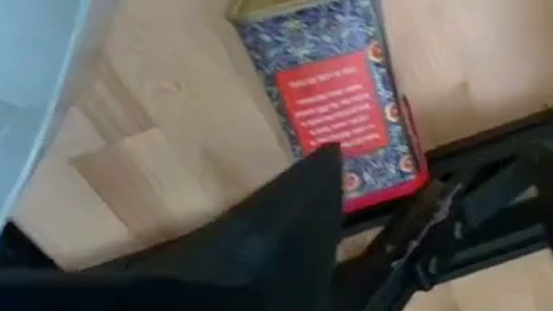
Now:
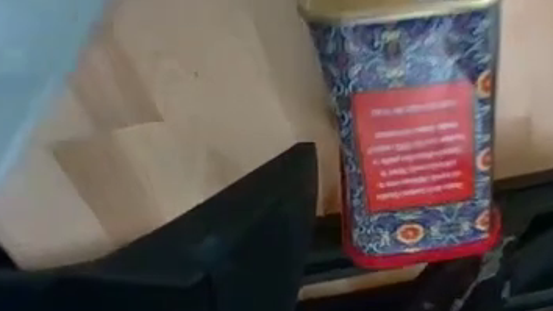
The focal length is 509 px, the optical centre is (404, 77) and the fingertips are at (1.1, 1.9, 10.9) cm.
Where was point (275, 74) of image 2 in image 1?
[241, 76]
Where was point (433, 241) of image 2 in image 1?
[368, 185]
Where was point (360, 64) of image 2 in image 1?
[274, 49]
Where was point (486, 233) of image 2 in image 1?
[413, 175]
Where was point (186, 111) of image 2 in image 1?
[175, 117]
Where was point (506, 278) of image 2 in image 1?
[457, 220]
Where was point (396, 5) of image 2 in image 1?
[292, 0]
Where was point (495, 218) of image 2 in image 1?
[420, 161]
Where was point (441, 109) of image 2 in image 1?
[345, 75]
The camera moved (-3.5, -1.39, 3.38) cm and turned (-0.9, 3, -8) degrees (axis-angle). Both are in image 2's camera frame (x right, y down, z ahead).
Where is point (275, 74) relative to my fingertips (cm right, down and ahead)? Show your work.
In image 1: (241, 76)
Lens distortion: small
Corrected for the turn = (241, 76) rotated by (0.9, -3, 8) degrees = (213, 43)
Parallax in x = 213 - 275 = -62 px
Pixels from centre = 213 - 404 = -191 px
Depth = (focal length × move right - pixels from centre × move ahead) / parallax = (509 × (-3.5) - (-191) × 3.38) / (-62) = (-1781.5 - (-645.58)) / (-62) = -1135.92 / (-62) = 18.3 cm
Right of the camera = (x - centre x) × depth / focal length = (275 - 404) × 18.3 / 509 = -4.6 cm
Down from the camera = (y - centre y) × depth / focal length = (74 - 77) × 18.3 / 509 = -0.1 cm
From the fingertips = (right, down, depth) - fingertips = (-4.6, -0.1, 18.3) - (1.1, 1.9, 10.9) = (-5.7, -2.0, 7.4) cm
Between the fingers? no
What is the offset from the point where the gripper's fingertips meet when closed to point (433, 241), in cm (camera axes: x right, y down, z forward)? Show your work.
In image 1: (368, 185)
Lens distortion: small
Corrected for the turn = (368, 185) rotated by (0.9, -3, 8) degrees = (327, 169)
Parallax in x = 327 - 433 = -106 px
Pixels from centre = 327 - 404 = -77 px
Depth = (focal length × move right - pixels from centre × move ahead) / parallax = (509 × (-3.5) - (-77) × 3.38) / (-106) = (-1781.5 - (-260.26)) / (-106) = -1521.24 / (-106) = 14.4 cm
Right of the camera = (x - centre x) × depth / focal length = (433 - 404) × 14.4 / 509 = 0.8 cm
Down from the camera = (y - centre y) × depth / focal length = (241 - 77) × 14.4 / 509 = 4.6 cm
From the fingertips = (right, down, depth) - fingertips = (0.8, 4.6, 14.4) - (1.1, 1.9, 10.9) = (-0.3, 2.7, 3.5) cm
Between the fingers? no
